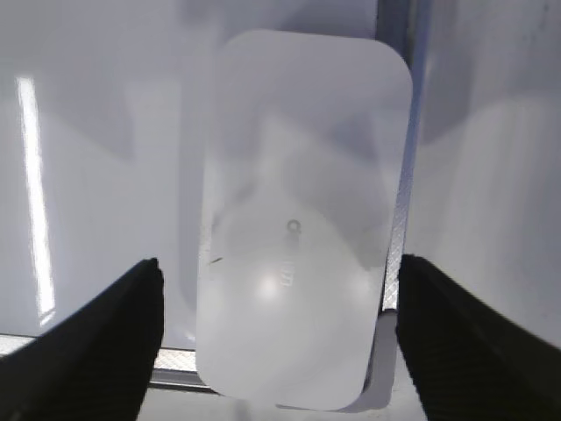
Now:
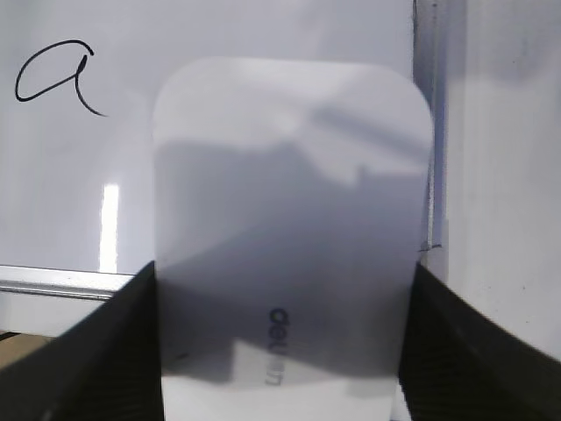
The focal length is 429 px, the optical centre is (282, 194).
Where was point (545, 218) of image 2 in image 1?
[541, 260]
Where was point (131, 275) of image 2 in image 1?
out of view
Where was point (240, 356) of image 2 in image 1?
moved
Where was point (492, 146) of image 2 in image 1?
[483, 158]
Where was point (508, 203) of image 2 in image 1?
[495, 238]
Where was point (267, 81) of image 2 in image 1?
out of view
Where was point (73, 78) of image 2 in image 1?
out of view
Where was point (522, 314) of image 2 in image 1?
hidden
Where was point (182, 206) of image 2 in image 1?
out of view
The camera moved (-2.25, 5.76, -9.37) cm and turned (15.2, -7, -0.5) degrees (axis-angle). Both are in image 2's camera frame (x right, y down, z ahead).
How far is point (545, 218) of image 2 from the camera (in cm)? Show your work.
Match in image 1: (541, 260)
Lens distortion: small
With the camera's turn undone = (541, 260) rotated by (-15.2, 7, 0.5) degrees = (645, 400)
Shift in y = 400 - 218 = 182 px
Pixels from centre = 400 - 194 = 206 px
Depth = (focal length * move down - pixels from centre * move ahead) / shift = (429 * 5.76 - 206 * (-9.37)) / 182 = (2471.04 - (-1930.22)) / 182 = 4401.26 / 182 = 24.2 cm
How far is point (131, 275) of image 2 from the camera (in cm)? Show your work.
Match in image 1: out of view, so can't triangulate
Depth ~ 28.8 cm
